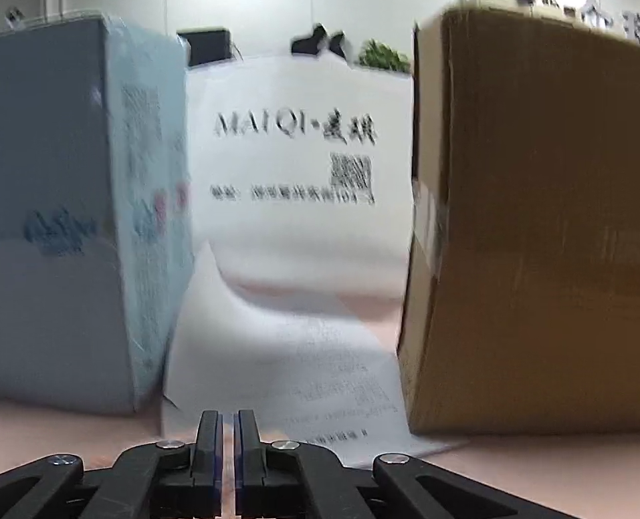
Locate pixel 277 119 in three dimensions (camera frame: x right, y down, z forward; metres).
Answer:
(-0.044, -0.162, 0.559)

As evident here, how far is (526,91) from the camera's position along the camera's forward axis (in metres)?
0.263

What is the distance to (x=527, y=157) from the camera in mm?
275

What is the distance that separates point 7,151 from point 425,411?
1.082 ft

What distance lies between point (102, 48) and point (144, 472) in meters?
0.255

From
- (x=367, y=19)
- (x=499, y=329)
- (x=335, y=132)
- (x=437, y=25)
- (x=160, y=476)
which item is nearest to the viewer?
(x=160, y=476)

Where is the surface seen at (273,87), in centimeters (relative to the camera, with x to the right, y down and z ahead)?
(-5.0, -20.8, 57.7)

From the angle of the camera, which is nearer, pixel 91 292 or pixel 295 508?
pixel 295 508

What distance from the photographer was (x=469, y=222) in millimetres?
288

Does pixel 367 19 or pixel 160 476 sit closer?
pixel 160 476

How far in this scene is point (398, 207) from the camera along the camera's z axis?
0.522m

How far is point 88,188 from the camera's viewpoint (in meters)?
0.277

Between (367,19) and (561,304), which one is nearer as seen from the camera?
(561,304)

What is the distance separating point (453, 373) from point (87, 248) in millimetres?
251

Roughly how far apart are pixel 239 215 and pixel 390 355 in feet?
0.697

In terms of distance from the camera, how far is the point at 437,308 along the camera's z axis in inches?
12.06

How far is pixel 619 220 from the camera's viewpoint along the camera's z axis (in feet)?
0.922

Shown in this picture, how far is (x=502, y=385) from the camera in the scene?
0.322 m

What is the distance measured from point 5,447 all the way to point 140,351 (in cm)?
12.3

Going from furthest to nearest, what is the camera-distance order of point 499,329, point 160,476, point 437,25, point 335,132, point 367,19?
1. point 367,19
2. point 335,132
3. point 499,329
4. point 437,25
5. point 160,476

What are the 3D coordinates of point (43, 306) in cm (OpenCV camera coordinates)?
(-18.6, 3.0, 30.1)

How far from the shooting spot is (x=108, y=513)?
0.204 feet

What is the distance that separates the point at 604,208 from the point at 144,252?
307 mm
